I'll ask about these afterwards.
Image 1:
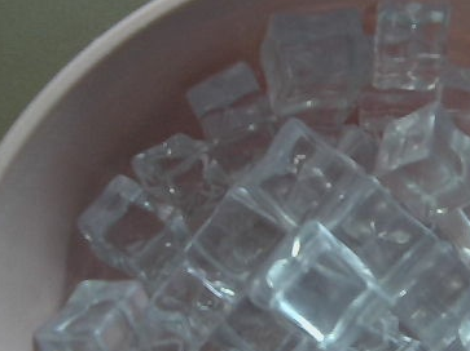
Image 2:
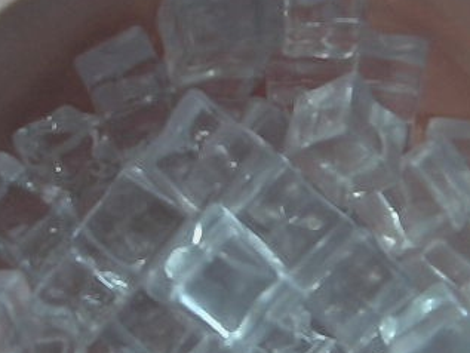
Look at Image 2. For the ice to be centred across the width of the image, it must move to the left.
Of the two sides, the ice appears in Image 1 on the left.
